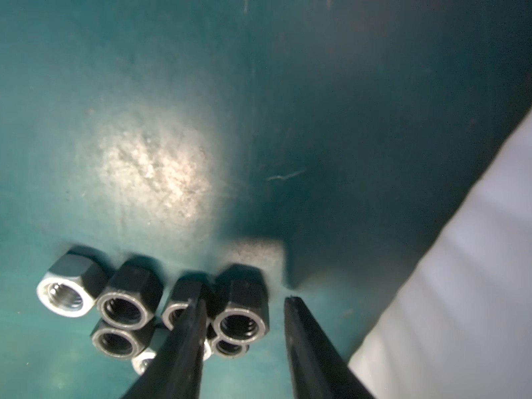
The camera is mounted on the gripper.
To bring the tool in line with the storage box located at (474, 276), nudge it right.
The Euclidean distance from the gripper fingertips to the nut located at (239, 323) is 0.5 cm.
